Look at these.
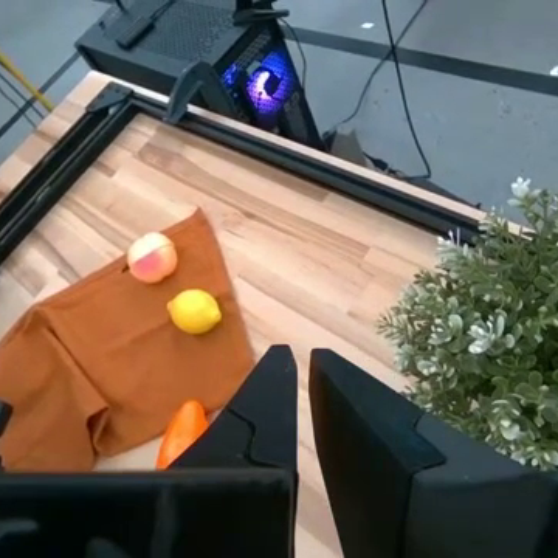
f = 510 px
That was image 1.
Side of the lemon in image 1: left.
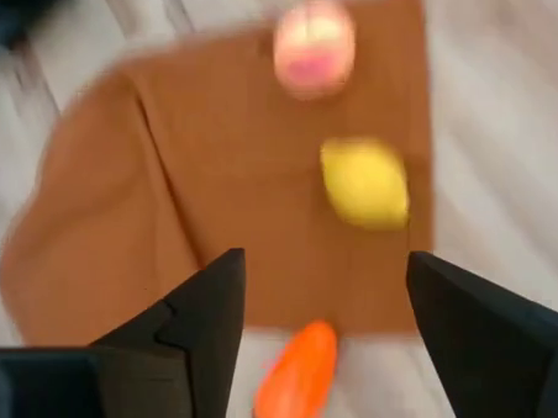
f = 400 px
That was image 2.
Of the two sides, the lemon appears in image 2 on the right.
